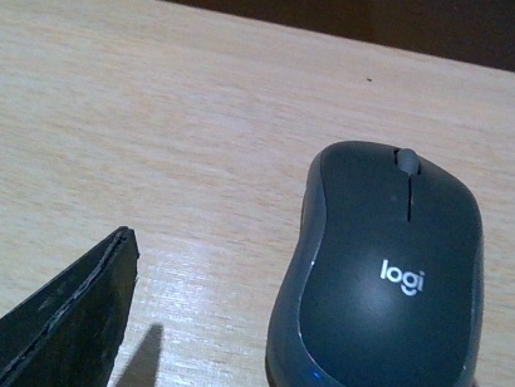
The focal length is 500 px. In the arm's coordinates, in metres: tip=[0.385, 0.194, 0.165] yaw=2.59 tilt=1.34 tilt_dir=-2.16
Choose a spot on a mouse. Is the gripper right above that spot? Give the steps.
Mouse: pixel (384, 293)
Where the gripper would land: (307, 318)
Error right in the picture ≈ 0.018 m
Error up in the picture ≈ 0.005 m
Picture right, in the arm's axes = (cos(yaw), sin(yaw)) = (cos(2.59), sin(2.59)) = (-0.852, 0.524)
Picture up, in the arm's axes = (-sin(yaw), cos(yaw)) = (-0.524, -0.852)
Move = error right · picture right + error up · picture up = 0.018 · (-0.852, 0.524) + 0.005 · (-0.524, -0.852) = (-0.018, 0.005) m
Target = tip + move = (0.385, 0.194) + (-0.018, 0.005) = (0.367, 0.199) m
Length of the move = √((-0.018)² + 0.005²) = 0.019 m
Lined up (within 0.02 m)? 0.019 < 0.02, so yes
